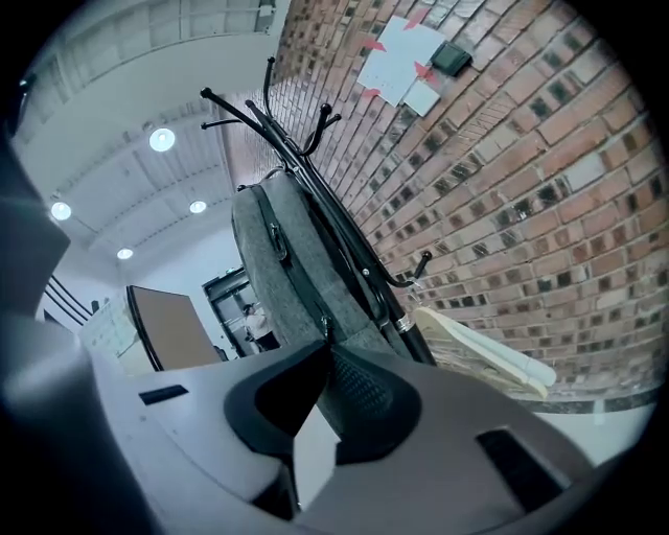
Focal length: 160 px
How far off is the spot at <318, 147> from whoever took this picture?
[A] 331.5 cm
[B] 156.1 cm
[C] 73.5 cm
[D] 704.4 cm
C
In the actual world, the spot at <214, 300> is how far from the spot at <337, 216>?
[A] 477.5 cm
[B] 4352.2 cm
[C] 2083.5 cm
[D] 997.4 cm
A
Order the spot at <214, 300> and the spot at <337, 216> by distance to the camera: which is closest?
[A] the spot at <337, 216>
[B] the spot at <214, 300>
A
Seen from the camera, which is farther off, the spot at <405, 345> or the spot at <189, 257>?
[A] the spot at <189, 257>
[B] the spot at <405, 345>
A
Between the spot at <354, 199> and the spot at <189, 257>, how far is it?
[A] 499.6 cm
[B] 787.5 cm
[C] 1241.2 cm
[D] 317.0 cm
A
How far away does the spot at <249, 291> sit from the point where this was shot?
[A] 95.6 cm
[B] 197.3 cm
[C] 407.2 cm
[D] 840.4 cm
C
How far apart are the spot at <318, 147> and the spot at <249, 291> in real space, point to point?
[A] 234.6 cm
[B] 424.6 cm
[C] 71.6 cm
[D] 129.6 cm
B
